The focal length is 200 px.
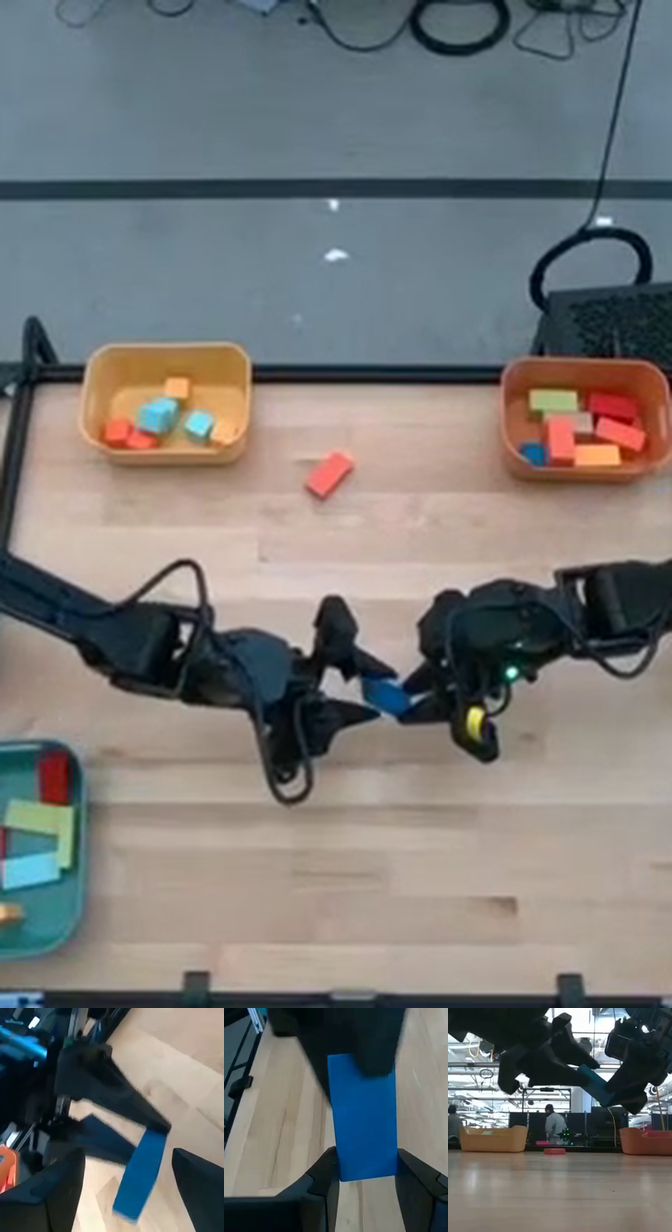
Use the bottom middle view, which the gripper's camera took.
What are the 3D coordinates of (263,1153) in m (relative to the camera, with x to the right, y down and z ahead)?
(-0.099, 0.046, 0.285)

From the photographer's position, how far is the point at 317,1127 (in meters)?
0.261

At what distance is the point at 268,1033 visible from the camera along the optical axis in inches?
17.82

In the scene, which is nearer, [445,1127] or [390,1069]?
[390,1069]

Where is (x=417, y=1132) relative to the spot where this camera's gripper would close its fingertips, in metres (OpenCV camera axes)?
(0.064, -0.006, 0.088)

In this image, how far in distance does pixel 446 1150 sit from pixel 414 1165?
4.62 inches

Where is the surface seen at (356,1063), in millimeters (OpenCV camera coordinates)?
(9, -25, 88)

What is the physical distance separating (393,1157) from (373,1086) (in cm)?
3.6

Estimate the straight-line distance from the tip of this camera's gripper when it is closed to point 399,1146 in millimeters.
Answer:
102

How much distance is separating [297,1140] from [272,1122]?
6.5cm

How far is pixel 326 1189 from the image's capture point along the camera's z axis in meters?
0.066

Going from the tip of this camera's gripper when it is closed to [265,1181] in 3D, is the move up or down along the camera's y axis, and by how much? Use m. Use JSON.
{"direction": "down", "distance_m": 0.059}

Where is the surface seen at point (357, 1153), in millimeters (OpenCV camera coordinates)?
(11, 17, 98)

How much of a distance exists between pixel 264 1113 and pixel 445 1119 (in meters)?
0.256

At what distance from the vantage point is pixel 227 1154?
0.321 m

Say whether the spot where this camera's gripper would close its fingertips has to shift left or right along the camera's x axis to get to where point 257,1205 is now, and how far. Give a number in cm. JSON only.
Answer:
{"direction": "left", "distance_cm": 3.1}

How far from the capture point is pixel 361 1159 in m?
0.099

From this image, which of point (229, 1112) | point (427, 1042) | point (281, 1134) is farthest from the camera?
point (229, 1112)

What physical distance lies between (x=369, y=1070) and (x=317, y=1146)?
0.560 feet

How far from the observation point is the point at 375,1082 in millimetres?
90

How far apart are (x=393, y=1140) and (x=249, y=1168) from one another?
0.247m

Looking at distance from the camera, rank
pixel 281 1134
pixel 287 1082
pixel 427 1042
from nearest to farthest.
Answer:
pixel 427 1042, pixel 281 1134, pixel 287 1082

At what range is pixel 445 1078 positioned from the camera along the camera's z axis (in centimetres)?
20.8

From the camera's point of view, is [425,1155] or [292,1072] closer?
[425,1155]

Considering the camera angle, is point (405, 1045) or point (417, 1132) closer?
point (417, 1132)

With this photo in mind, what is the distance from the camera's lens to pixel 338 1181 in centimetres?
9.0

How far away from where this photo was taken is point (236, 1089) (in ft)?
1.283
